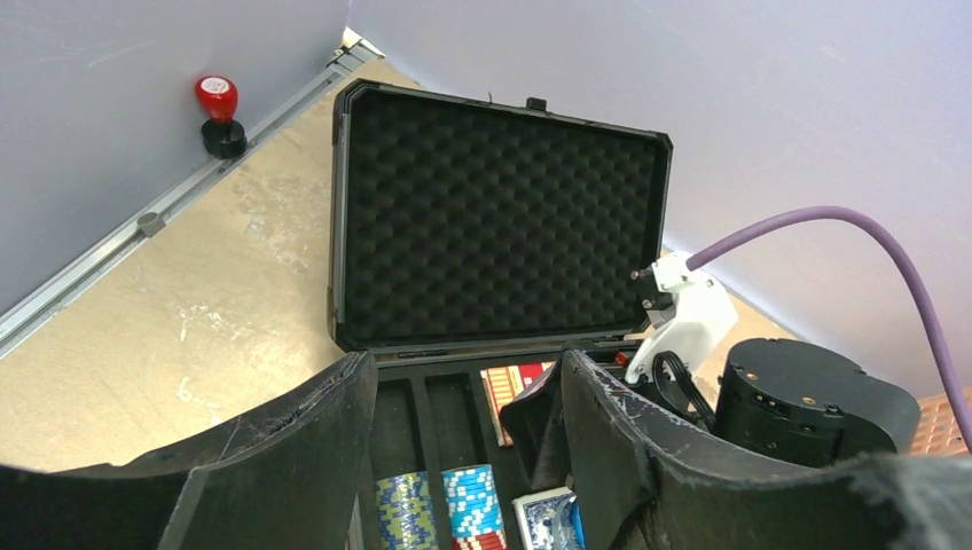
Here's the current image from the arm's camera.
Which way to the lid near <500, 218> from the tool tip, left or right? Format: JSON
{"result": "right"}
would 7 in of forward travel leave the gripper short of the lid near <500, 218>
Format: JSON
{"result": true}
